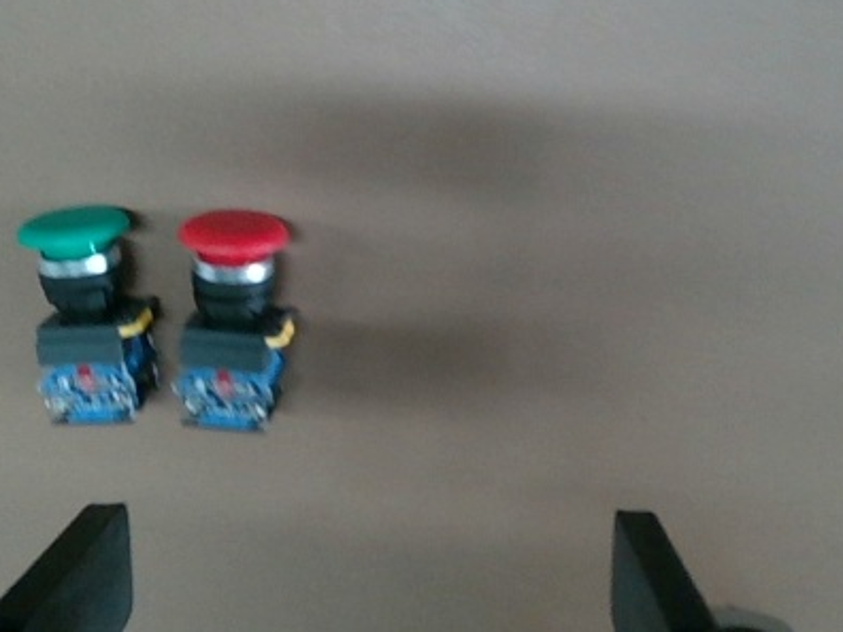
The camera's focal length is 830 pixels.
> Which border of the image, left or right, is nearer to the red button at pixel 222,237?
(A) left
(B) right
(A)
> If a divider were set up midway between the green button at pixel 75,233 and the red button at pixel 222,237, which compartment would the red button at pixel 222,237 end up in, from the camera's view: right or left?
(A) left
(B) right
(B)
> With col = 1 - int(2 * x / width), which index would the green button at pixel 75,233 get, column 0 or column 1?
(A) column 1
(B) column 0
(A)
